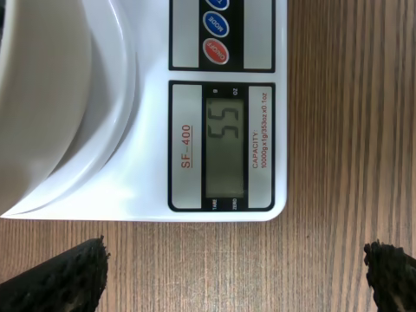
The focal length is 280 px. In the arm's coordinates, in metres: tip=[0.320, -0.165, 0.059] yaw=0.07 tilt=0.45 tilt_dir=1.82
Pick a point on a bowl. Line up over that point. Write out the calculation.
Bowl: at (26, 112)
Spot straight below the gripper: (251, 219)
Gap right in the picture ≈ -0.058 m
Gap up in the picture ≈ 0.045 m
Picture right, in the arm's axes = (cos(yaw), sin(yaw)) = (cos(0.07), sin(0.07)) = (0.998, 0.070)
Picture up, in the arm's axes = (-sin(yaw), cos(yaw)) = (-0.070, 0.998)
Move = gap right × picture right + gap up × picture up = -0.058 × (0.998, 0.070) + 0.045 × (-0.070, 0.998) = (-0.061, 0.041) m
Goal = tip + move = (0.320, -0.165) + (-0.061, 0.041) = (0.259, -0.124) m
Distance to move = √((-0.061)² + 0.041²) = 0.073 m
Lined up already (within 0.02 m)? 0.073 ≥ 0.02, so no
